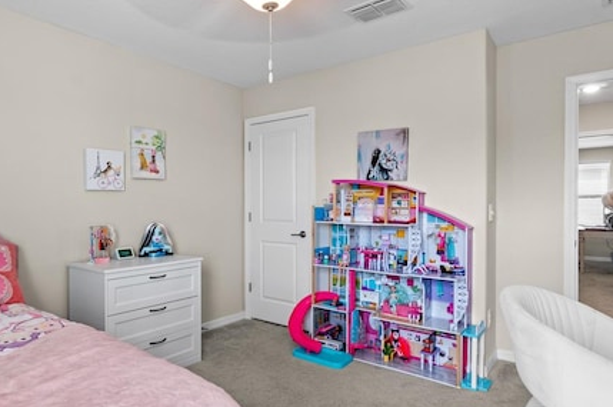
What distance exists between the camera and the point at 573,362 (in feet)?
4.34

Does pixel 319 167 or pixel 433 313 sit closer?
pixel 433 313

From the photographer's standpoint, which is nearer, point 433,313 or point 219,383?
point 219,383

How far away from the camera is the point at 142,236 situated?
131 inches

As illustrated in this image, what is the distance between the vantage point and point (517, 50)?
11.7 feet

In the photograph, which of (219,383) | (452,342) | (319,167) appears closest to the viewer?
(219,383)

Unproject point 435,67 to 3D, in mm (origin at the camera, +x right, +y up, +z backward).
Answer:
(989, 1077, -3417)

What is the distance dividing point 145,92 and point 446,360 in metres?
3.32

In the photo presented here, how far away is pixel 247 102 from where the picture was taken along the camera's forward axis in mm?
4457

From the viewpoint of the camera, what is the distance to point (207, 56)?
3468 millimetres

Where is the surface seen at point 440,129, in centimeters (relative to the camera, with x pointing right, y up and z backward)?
(103, 59, -341)

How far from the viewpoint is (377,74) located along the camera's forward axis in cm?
368

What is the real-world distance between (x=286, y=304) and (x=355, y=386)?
4.73ft

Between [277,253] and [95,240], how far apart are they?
1.88 meters

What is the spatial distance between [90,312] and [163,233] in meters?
0.95

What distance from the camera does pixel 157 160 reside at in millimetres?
3465

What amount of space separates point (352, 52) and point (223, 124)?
1.49 m

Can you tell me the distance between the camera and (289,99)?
13.7ft

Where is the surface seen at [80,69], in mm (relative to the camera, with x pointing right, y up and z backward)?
(-1728, 1029, -2873)

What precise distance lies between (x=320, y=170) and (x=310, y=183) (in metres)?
0.16

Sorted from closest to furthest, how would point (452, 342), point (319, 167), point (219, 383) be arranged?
point (219, 383) < point (452, 342) < point (319, 167)

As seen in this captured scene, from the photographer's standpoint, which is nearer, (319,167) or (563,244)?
(563,244)

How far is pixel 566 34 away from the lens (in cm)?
339
